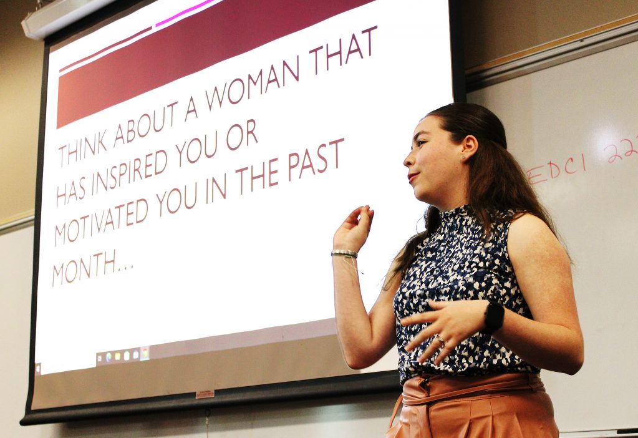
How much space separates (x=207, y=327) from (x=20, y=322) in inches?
49.1

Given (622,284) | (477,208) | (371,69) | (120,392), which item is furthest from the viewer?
(120,392)

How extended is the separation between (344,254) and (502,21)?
132 centimetres

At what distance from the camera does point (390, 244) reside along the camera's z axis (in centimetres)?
218

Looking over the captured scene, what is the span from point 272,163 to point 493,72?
778 mm

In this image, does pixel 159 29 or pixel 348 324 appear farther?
pixel 159 29

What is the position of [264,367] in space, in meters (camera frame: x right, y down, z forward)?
(-0.17, 0.47, 2.43)

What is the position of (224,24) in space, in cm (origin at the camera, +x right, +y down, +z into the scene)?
(-35, -73, 288)

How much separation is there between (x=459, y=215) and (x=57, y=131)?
2586 millimetres

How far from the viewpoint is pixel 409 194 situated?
7.15 feet

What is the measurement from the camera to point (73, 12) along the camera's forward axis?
3.37 metres

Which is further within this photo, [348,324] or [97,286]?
[97,286]

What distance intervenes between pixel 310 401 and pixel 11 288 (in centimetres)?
178

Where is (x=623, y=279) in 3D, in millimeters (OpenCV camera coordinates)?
(754, 151, 1919)

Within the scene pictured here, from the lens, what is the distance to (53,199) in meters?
3.27

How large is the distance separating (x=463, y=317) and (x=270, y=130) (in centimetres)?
177

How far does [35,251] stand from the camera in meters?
3.23

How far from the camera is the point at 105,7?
3361 mm

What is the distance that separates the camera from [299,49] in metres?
2.61

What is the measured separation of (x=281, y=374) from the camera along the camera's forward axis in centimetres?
239

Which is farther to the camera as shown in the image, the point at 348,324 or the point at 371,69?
the point at 371,69

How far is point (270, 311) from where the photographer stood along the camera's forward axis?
2.44 meters

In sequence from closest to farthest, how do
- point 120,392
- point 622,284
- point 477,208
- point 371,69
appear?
point 477,208
point 622,284
point 371,69
point 120,392
